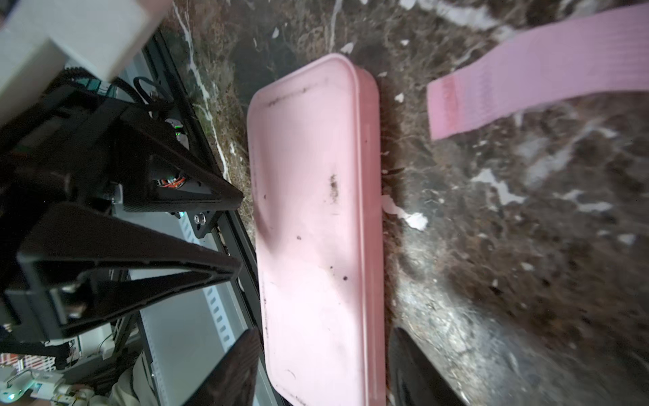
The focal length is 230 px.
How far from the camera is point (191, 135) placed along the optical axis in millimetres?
260

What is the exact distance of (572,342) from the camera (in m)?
0.088

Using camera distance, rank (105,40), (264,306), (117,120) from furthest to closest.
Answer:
(264,306)
(117,120)
(105,40)

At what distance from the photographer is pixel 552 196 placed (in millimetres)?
87

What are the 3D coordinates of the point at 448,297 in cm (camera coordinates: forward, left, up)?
(11.5, -6.4, -4.1)

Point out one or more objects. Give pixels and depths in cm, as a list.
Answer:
- pink pencil case (316, 228): 12.5 cm

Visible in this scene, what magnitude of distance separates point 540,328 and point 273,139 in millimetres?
154

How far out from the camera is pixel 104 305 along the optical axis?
107 millimetres

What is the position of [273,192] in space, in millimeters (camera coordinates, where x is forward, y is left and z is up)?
(143, 30, 11)

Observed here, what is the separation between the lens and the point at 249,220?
0.714ft

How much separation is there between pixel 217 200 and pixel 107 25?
114 millimetres

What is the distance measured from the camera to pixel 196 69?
0.822 feet

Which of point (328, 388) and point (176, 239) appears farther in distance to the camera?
point (328, 388)

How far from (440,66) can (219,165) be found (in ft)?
0.703

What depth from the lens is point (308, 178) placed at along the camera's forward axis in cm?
12.4

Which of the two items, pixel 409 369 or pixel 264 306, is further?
pixel 264 306

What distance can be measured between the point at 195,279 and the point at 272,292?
5.1 centimetres

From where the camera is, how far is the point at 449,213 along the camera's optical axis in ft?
0.362
